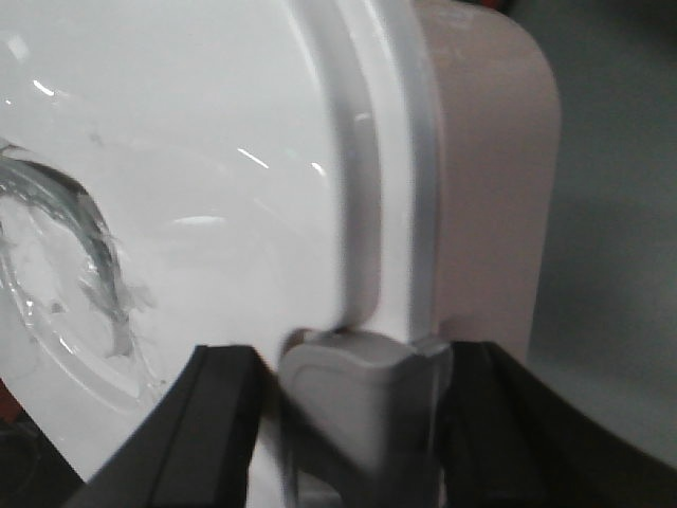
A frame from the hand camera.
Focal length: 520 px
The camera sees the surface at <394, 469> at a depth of 95 mm.
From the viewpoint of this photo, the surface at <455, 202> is 93 mm away.
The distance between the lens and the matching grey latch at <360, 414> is 90 mm.
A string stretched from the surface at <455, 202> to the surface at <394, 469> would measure 49 mm.
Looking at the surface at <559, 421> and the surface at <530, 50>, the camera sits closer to the surface at <559, 421>.
